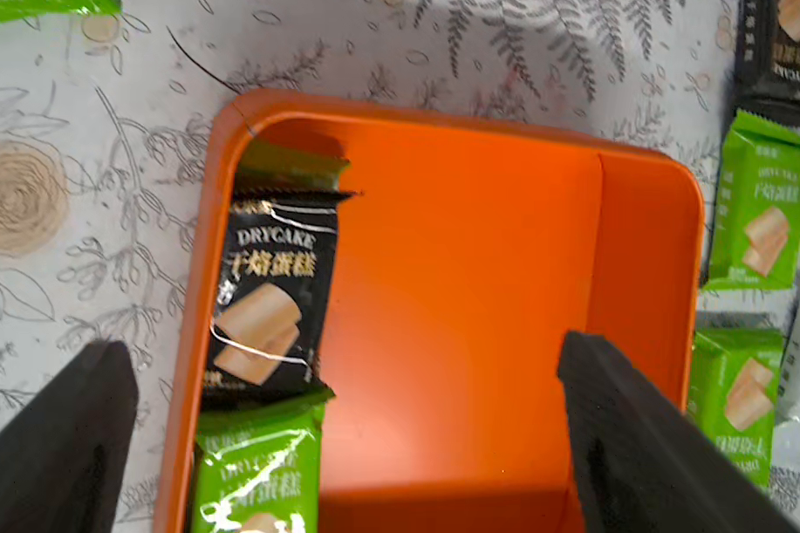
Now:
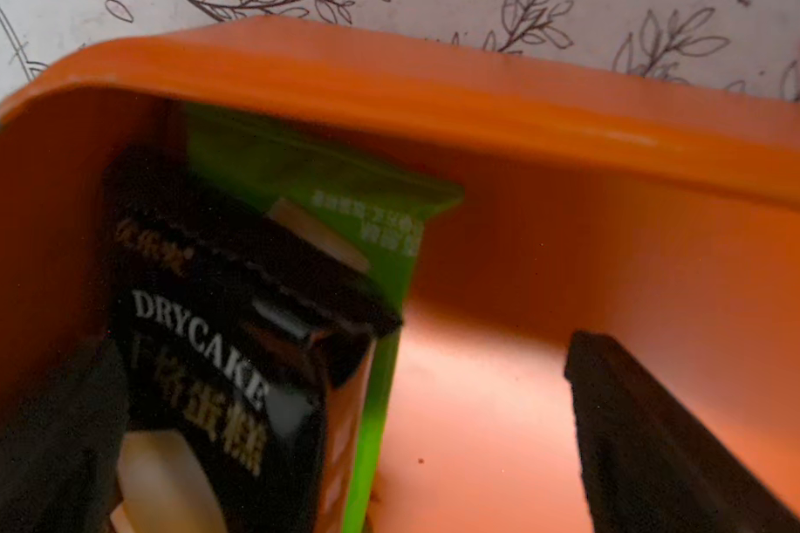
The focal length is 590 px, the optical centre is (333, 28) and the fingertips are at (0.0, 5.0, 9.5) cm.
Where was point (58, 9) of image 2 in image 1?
[139, 87]
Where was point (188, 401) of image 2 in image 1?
[272, 266]
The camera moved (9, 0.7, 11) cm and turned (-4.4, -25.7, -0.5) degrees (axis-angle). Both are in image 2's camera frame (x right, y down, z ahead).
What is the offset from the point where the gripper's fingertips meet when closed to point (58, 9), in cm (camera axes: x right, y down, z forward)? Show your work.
Same point in image 1: (139, 87)
Lens distortion: small
Corrected for the turn = (139, 87) rotated by (4.4, 25.7, 0.5) degrees = (411, 39)
Parallax in x = 411 − 58 = 353 px
Pixels from centre = 411 − 333 = 78 px
Depth = (focal length × move right − pixels from centre × move ahead) / parallax = (590 × 9 − 78 × 11) / 353 = (5310 − 858) / 353 = 4452 / 353 = 12.6 cm
Right of the camera = (x − centre x) × depth / focal length = (58 − 333) × 12.6 / 590 = -5.9 cm
Down from the camera = (y − centre y) × depth / focal length = (9 − 28) × 12.6 / 590 = -0.4 cm
From the fingertips = (right, down, depth) − fingertips = (-5.9, -0.4, 12.6) − (0.0, 5.0, 9.5) = (-5.9, -5.4, 3.1) cm
Between the fingers? no
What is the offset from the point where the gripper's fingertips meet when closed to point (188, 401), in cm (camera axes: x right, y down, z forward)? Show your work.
Same point in image 1: (272, 266)
Lens distortion: small
Corrected for the turn = (272, 266) rotated by (4.4, 25.7, 0.5) degrees = (541, 226)
Parallax in x = 541 − 188 = 353 px
Pixels from centre = 541 − 333 = 208 px
Depth = (focal length × move right − pixels from centre × move ahead) / parallax = (590 × 9 − 208 × 11) / 353 = (5310 − 2288) / 353 = 3022 / 353 = 8.6 cm
Right of the camera ≈ -2.1 cm
Down from the camera ≈ 5.1 cm
From the fingertips = (right, down, depth) − fingertips = (-2.1, 5.1, 8.6) − (0.0, 5.0, 9.5) = (-2.1, 0.1, -0.9) cm
Between the fingers? maybe
